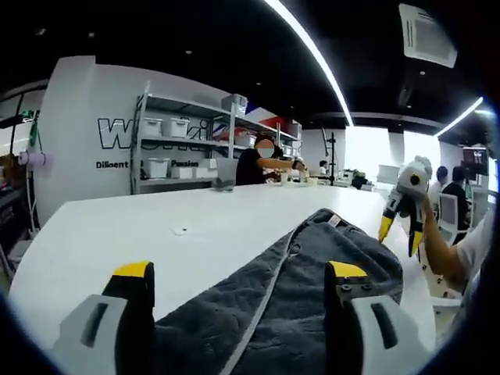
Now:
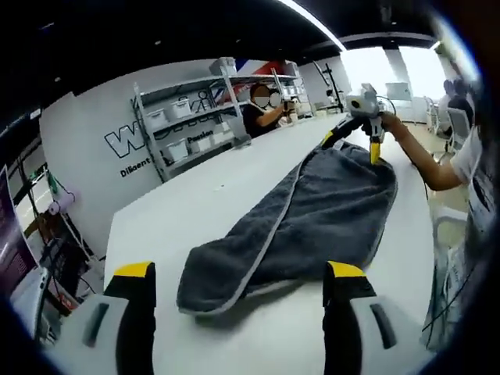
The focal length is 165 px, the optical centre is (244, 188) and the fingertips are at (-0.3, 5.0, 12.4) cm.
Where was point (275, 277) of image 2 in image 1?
out of view
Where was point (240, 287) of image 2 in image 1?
out of view
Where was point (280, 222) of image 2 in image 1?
[255, 325]
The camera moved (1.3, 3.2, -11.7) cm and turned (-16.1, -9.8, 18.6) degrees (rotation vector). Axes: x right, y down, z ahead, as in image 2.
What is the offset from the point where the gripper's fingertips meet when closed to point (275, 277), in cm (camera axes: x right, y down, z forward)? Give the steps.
Match in image 1: out of view, so can't triangulate
Depth by eye ≈ 17.3 cm
Right of the camera ≈ 3.7 cm
Down from the camera ≈ 10.6 cm
From the fingertips = (right, down, depth) - fingertips = (3.7, 10.6, 17.3) - (-0.3, 5.0, 12.4) = (4.0, 5.6, 4.9) cm
Would closing now pinch that exact spot? no
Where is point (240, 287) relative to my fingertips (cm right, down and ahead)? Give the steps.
Match in image 1: out of view, so can't triangulate
Depth by eye ≈ 16.1 cm
Right of the camera ≈ -0.5 cm
Down from the camera ≈ 11.1 cm
From the fingertips = (right, down, depth) - fingertips = (-0.5, 11.1, 16.1) - (-0.3, 5.0, 12.4) = (-0.2, 6.1, 3.7) cm
Would closing now pinch that exact spot? no
